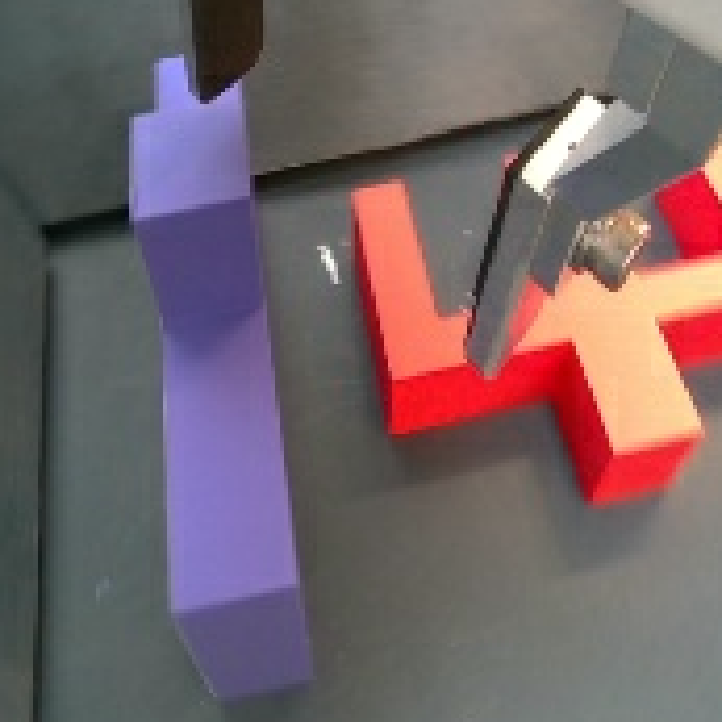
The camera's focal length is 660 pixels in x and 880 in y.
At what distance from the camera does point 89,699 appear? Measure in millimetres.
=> 206
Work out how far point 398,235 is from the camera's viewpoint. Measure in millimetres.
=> 247
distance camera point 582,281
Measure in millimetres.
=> 239
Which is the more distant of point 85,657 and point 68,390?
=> point 68,390
